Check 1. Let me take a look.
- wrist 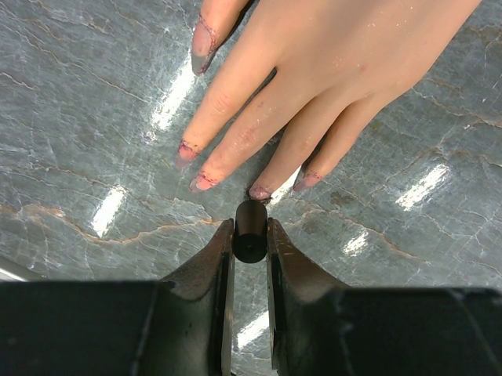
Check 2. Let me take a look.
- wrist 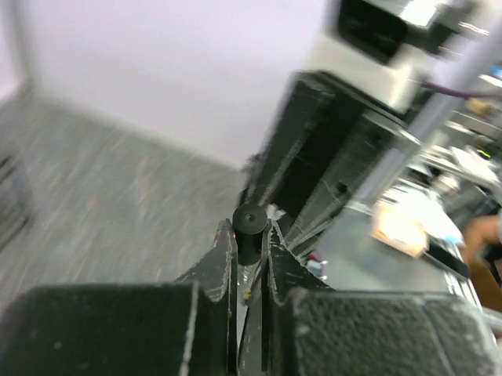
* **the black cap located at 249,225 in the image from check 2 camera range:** 13 cm
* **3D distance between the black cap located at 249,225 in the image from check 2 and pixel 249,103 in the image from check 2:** 67 cm
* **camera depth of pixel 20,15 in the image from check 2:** 71 cm
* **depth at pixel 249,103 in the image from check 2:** 76 cm
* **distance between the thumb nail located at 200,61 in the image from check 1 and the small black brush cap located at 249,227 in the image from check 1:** 8 cm
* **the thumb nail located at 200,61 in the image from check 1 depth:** 14 cm
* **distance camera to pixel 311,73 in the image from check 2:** 17 cm
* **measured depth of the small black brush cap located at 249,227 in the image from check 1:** 13 cm
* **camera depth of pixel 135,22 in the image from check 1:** 14 cm
